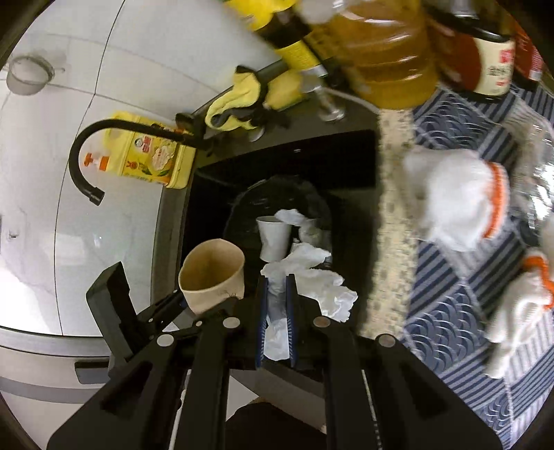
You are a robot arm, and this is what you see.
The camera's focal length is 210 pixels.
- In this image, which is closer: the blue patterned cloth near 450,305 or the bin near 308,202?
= blue patterned cloth
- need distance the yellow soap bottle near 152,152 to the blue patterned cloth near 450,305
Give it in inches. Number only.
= 21.7
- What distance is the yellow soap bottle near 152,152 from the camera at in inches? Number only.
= 15.4
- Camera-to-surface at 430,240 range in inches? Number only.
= 5.3
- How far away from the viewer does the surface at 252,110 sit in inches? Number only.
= 11.9
